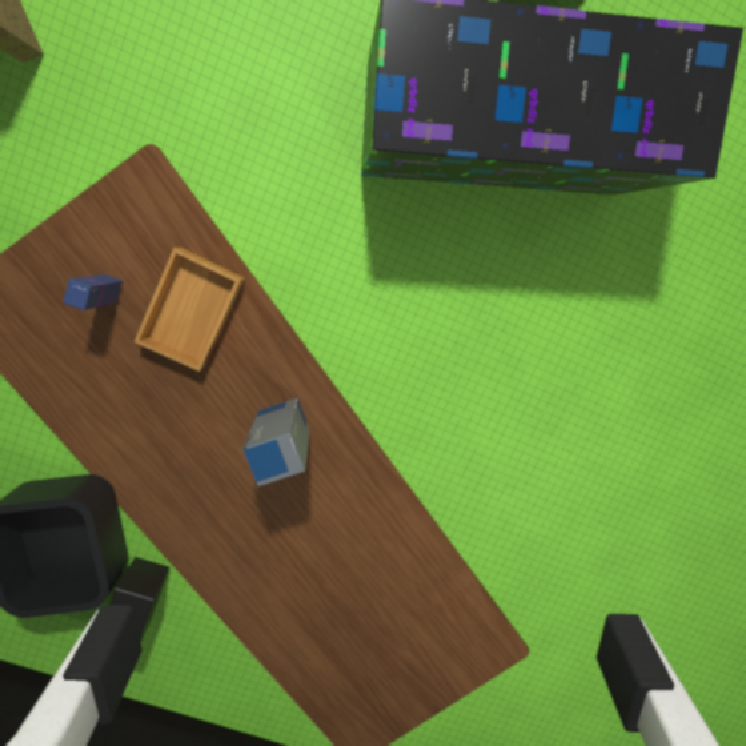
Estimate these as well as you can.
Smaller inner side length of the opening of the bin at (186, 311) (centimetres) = 5.1
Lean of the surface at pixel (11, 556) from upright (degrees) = 0
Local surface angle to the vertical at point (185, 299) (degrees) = 90
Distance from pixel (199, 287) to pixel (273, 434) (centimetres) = 15.1
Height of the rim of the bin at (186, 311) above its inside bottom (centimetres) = 2.0
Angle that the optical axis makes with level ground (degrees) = 77
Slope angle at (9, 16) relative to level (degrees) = 90
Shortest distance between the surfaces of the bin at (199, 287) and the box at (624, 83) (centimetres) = 13.1
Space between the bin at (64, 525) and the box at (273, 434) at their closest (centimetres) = 15.0
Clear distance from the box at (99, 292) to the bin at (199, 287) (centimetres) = 3.0
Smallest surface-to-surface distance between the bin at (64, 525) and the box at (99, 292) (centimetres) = 16.0
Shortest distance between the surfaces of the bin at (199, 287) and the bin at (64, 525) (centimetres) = 13.5
